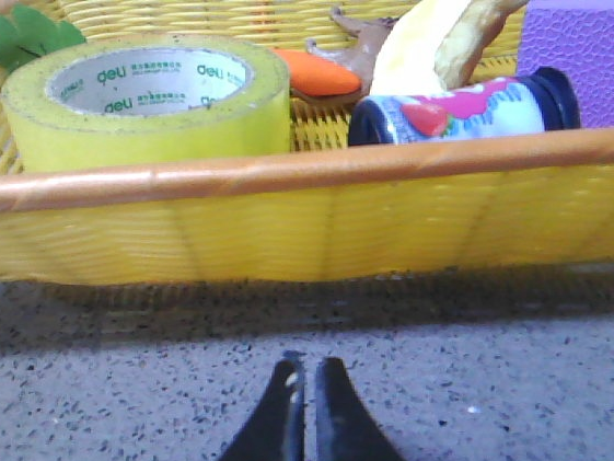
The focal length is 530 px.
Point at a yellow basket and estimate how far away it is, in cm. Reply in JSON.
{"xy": [276, 230], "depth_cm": 15.3}
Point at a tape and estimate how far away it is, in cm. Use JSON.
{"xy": [145, 99], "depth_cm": 26.1}
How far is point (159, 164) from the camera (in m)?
0.13
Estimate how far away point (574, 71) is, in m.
0.26
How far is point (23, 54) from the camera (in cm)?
27.9
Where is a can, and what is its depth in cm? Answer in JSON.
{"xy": [463, 103], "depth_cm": 20.1}
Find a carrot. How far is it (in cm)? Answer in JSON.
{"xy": [316, 75], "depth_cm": 29.9}
